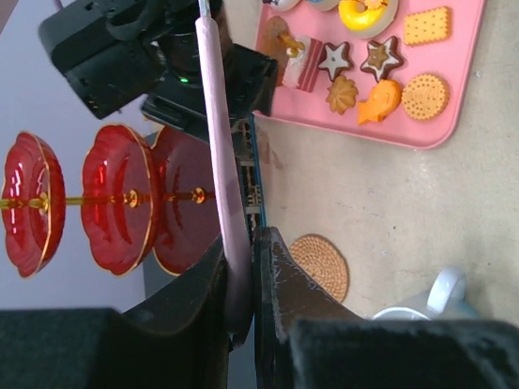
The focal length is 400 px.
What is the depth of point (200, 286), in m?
0.089
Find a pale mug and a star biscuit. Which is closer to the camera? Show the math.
Pale mug: pixel (436, 300), depth ≈ 33.3 cm
Star biscuit: pixel (335, 59), depth ≈ 49.2 cm
Depths: 33.3 < 49.2
Closer: pale mug
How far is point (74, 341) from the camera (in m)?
0.031
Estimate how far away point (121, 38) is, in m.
0.246
